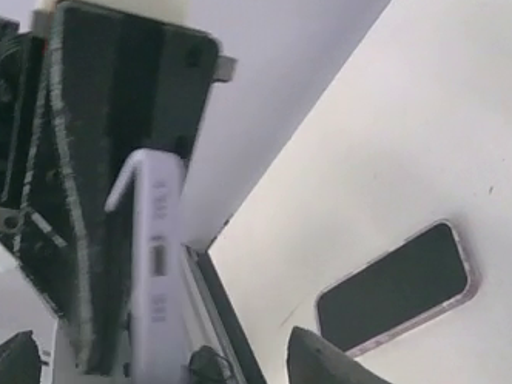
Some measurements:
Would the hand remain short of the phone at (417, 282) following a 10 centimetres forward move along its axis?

yes

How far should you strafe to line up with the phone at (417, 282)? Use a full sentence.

In the left-right direction, the phone at (417, 282) is displaced from the claw by 199 millimetres right.

